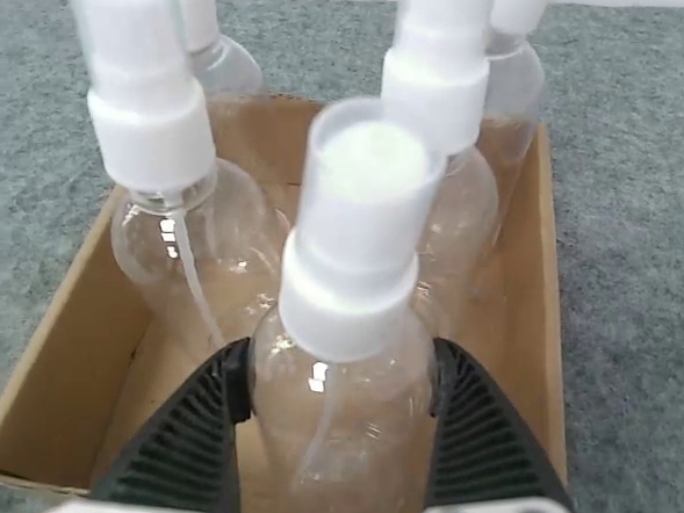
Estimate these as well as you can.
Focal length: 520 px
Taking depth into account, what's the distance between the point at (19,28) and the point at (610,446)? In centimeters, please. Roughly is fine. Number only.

41

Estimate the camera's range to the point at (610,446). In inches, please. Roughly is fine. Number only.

7

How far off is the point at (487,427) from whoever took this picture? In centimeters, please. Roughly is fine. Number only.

10

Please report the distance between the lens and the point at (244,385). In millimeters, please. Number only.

118

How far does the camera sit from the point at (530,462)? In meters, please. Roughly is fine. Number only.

0.09

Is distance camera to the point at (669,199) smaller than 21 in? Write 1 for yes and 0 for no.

1

